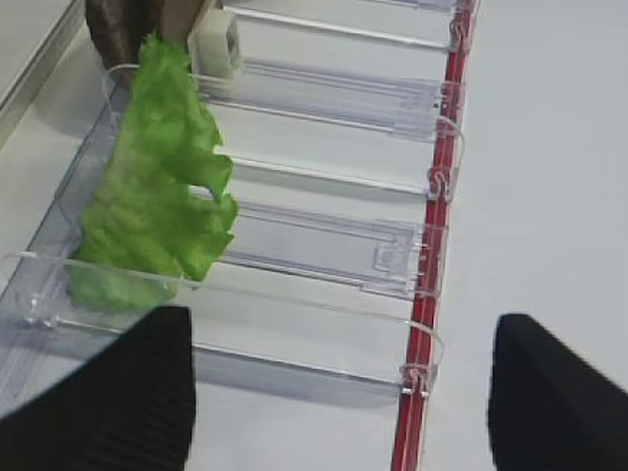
Input: Tell me the distance from the camera to point (128, 301). Measure in inches.
Output: 12.4 inches
Input: What distance is point (144, 229) from the camera at in inches?
Output: 11.5 inches
Input: What's the distance from my viewpoint to the red strip at pixel (432, 239) in inches?
Output: 13.5 inches
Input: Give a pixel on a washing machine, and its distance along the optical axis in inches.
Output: Washing machine not visible
